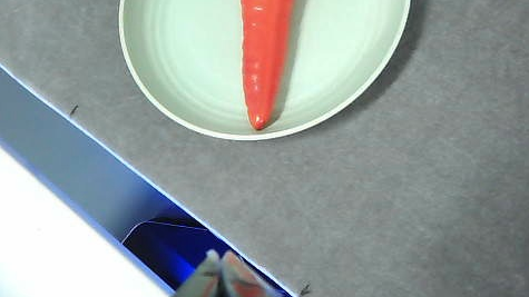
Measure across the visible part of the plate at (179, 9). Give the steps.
Actual size: about 19.6 cm
Edge pixels: (119, 23), (404, 23)
Apparent size = 404 - 119 = 285 px
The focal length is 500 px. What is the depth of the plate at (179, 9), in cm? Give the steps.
Depth = focal length * actual size / apparent size = 500 * 19.6 / 285 = 34.4 cm
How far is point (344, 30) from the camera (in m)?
0.343
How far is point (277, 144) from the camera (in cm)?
34.5
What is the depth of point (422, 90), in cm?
32.6
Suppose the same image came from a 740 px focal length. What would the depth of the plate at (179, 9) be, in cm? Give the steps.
Depth = focal length * actual size / apparent size = 740 * 19.6 / 285 = 50.9 cm
